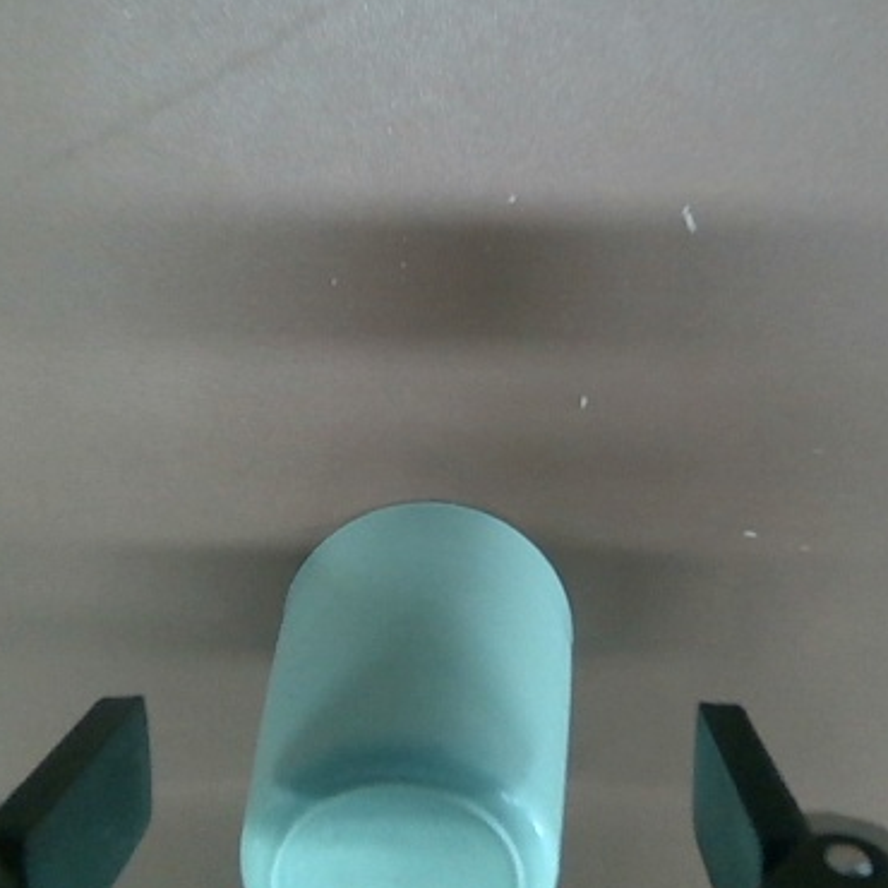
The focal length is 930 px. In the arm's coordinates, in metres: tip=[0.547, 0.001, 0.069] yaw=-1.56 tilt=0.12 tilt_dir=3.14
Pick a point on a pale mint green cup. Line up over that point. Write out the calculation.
Pale mint green cup: at (409, 766)
Where the gripper would land: (432, 725)
Offset right in the picture: about -0.003 m
Offset up in the picture: about 0.001 m
Picture right, in the arm's axes = (cos(yaw), sin(yaw)) = (cos(-1.56), sin(-1.56)) = (0.011, -1.000)
Picture up, in the arm's axes = (-sin(yaw), cos(yaw)) = (1.000, 0.011)
Move = offset right * picture right + offset up * picture up = -0.003 * (0.011, -1.000) + 0.001 * (1.000, 0.011) = (0.001, 0.003) m
Goal = tip + move = (0.547, 0.001) + (0.001, 0.003) = (0.548, 0.004) m
Distance to move = sqrt(0.001^2 + 0.003^2) = 0.003 m
Already lined up (within 0.02 m)? 0.003 < 0.02, so yes
